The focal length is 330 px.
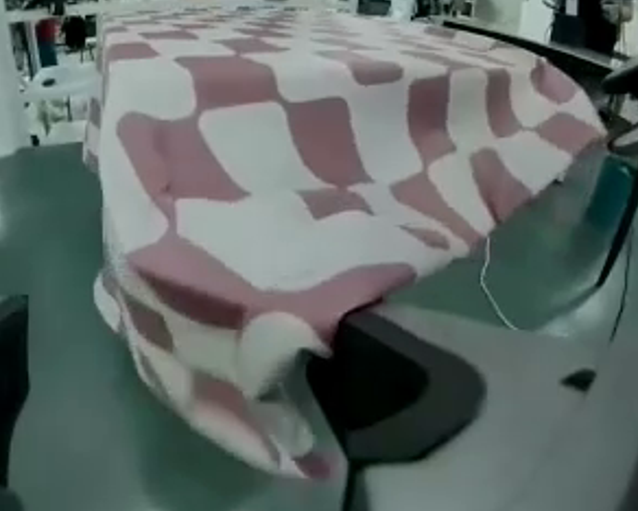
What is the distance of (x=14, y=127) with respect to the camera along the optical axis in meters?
1.048

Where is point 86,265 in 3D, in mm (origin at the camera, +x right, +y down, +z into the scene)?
(-687, 75, 872)

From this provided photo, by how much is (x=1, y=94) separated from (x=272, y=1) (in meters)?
1.463

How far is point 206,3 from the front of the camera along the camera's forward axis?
4.190 feet

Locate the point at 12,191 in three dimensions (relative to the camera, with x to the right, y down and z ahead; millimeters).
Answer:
(-1231, -177, 963)

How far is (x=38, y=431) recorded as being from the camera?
0.539 meters

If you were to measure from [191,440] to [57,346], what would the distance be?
0.394 meters

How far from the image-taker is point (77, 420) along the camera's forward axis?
1.938 ft

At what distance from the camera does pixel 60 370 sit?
645 mm

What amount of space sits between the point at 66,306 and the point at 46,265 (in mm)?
190

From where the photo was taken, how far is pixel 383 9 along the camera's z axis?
4680mm

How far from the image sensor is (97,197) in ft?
3.561

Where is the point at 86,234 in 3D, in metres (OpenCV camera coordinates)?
(-0.759, -0.024, 0.944)

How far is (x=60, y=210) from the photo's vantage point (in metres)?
0.980

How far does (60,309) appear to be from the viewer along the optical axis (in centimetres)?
74.3
